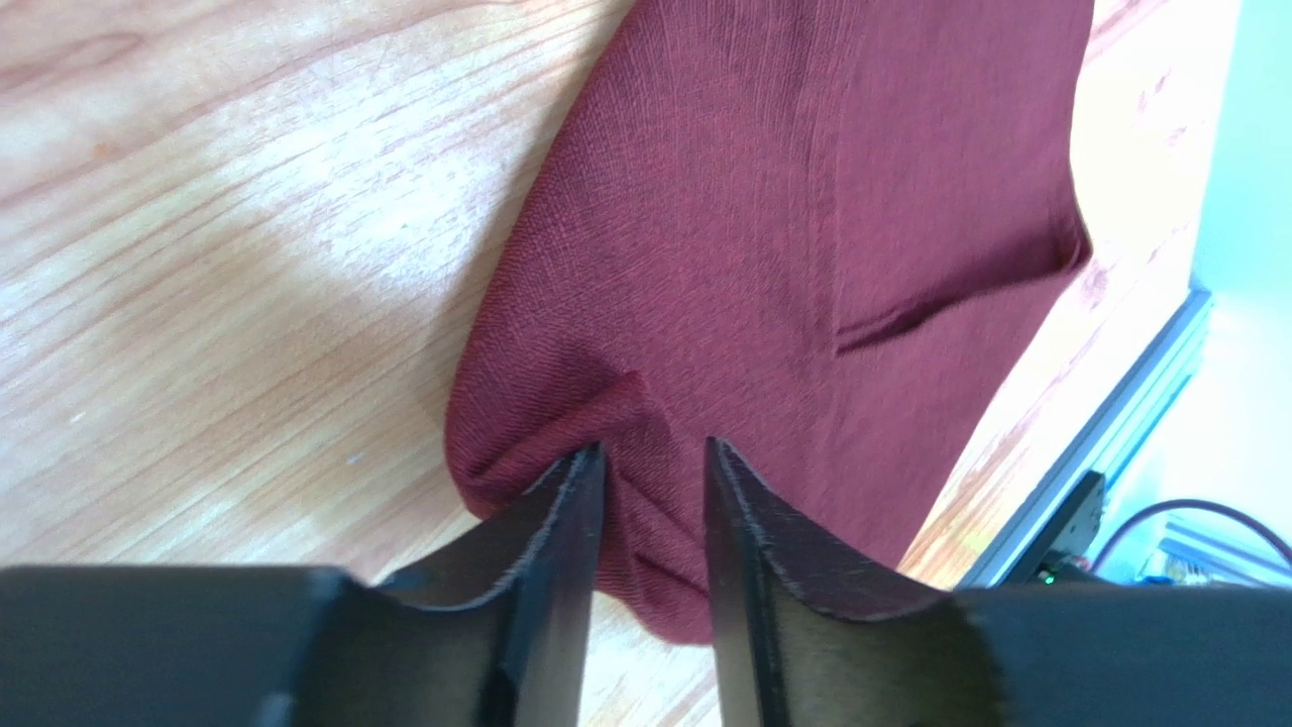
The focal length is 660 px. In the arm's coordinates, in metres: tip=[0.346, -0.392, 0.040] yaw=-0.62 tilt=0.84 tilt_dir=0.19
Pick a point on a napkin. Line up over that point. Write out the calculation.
Napkin: at (788, 228)
Spot straight below the gripper: (604, 426)
Offset right in the picture ≈ 0.068 m
Offset up in the picture ≈ 0.045 m
Picture right, in the arm's axes = (cos(yaw), sin(yaw)) = (cos(-0.62), sin(-0.62)) = (0.814, -0.581)
Picture up, in the arm's axes = (-sin(yaw), cos(yaw)) = (0.581, 0.814)
Move = offset right × picture right + offset up × picture up = 0.068 × (0.814, -0.581) + 0.045 × (0.581, 0.814) = (0.081, -0.003) m
Goal = tip + move = (0.346, -0.392) + (0.081, -0.003) = (0.427, -0.395) m
Length of the move = √(0.081² + (-0.003)²) = 0.081 m
Lined up before the move (within 0.02 m)? 0.081 ≥ 0.02, so no
